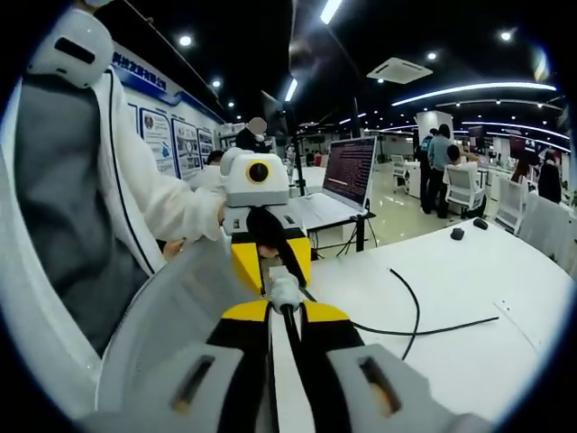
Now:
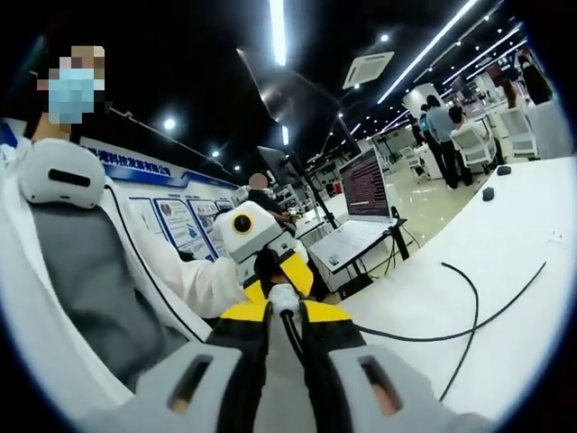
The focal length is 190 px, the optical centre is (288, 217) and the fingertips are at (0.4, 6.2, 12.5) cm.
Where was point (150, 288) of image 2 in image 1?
[114, 193]
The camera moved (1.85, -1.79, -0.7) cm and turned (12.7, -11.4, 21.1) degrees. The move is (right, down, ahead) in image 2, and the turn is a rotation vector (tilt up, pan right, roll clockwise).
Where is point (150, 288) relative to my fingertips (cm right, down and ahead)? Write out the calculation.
Same point in image 1: (114, 193)
Lens distortion: too large to triangulate
Depth by eye ≈ 22.0 cm
Right of the camera ≈ -21.2 cm
Down from the camera ≈ 10.8 cm
Offset = (right, down, depth) − fingertips = (-21.2, 10.8, 22.0) − (0.4, 6.2, 12.5) = (-21.6, 4.6, 9.5) cm
Between the fingers? no
